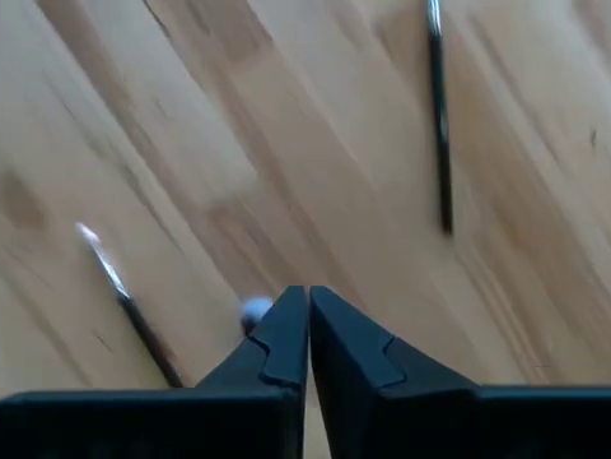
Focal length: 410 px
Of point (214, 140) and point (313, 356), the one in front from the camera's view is point (313, 356).
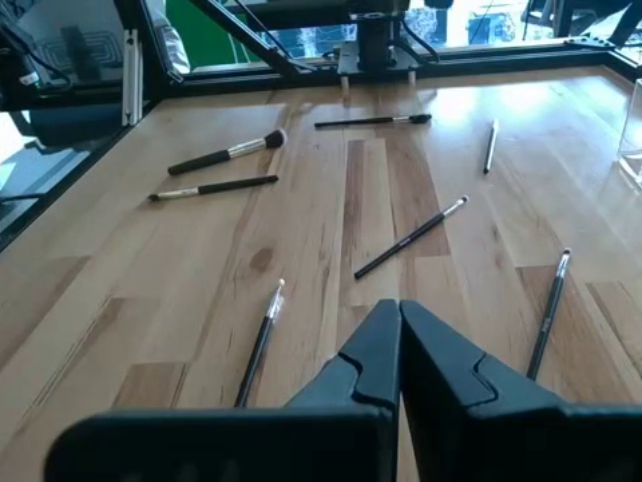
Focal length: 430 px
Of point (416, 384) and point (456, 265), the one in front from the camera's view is point (416, 384).
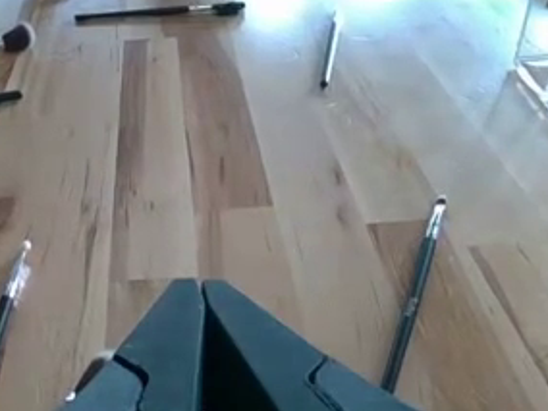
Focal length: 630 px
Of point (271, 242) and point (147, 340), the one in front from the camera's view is point (147, 340).
